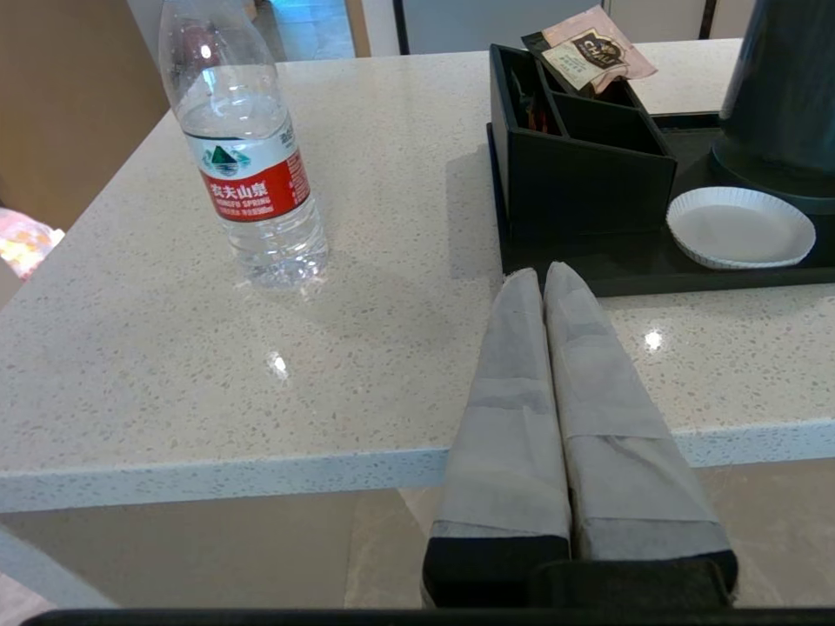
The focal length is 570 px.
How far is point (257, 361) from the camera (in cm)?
36.2
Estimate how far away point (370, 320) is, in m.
0.383
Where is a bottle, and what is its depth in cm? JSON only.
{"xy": [216, 57], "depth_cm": 30.3}
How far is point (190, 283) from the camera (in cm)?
42.0
